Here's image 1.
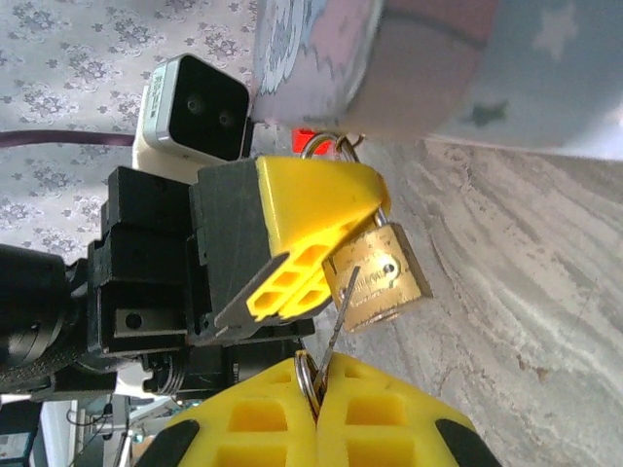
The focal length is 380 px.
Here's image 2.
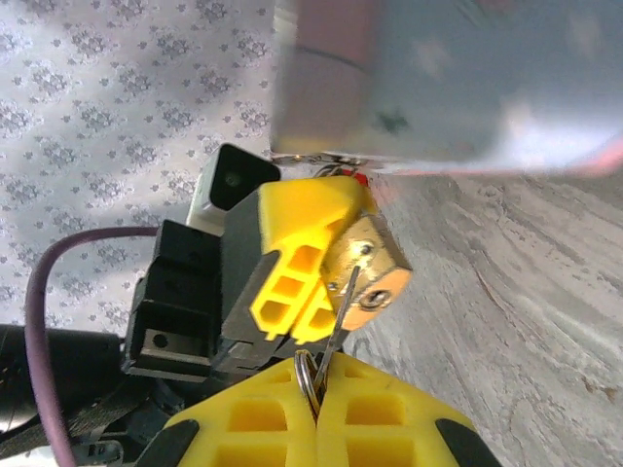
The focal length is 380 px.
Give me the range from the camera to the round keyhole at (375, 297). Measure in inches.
Approx. 4.6 inches
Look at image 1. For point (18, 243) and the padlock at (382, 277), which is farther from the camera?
Point (18, 243)
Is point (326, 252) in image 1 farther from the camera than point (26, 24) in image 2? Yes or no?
No
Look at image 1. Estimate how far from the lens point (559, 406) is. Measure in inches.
Approx. 4.2 inches
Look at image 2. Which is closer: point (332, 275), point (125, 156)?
Point (332, 275)
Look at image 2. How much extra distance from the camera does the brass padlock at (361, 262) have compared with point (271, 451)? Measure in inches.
Approx. 2.4 inches
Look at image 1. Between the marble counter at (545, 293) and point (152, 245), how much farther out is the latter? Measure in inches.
Approx. 1.2 inches
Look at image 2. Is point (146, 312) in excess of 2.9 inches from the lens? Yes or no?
Yes
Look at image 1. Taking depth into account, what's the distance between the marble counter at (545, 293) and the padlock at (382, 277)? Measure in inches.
Approx. 1.9 inches
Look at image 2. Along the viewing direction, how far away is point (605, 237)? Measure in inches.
Approx. 4.4 inches
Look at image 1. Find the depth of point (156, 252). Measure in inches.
Approx. 5.6 inches
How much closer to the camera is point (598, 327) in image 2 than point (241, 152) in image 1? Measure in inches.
2.8 inches
